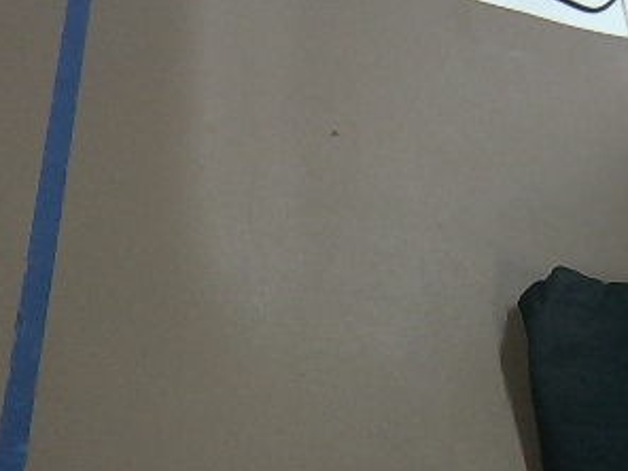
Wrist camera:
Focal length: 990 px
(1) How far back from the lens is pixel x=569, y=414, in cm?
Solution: 40.6
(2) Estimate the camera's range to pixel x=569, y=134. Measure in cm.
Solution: 51.2
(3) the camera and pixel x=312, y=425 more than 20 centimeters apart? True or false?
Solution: True
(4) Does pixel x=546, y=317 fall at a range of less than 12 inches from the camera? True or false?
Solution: False
